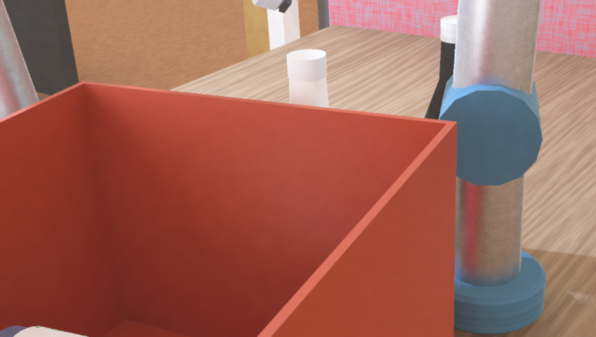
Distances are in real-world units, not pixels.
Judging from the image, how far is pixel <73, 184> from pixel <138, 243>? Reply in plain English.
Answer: The 3D distance between pixel <73, 184> and pixel <138, 243> comes to 7.6 cm.
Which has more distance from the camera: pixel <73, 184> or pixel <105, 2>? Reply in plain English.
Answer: Between pixel <105, 2> and pixel <73, 184>, the greater distance from the camera belongs to pixel <105, 2>.
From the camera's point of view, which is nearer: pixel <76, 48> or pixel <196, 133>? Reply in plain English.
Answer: Measured from the camera, the closer of pixel <76, 48> and pixel <196, 133> is pixel <196, 133>.
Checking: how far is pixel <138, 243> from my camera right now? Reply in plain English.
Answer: The range from the camera to pixel <138, 243> is 69.4 cm.
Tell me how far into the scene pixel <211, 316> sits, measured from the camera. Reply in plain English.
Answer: Along the camera's viewing axis, pixel <211, 316> is 68.8 cm out.
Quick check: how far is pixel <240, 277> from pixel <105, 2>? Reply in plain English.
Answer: In the real scene, pixel <240, 277> and pixel <105, 2> are separated by 458.3 cm, point to point.
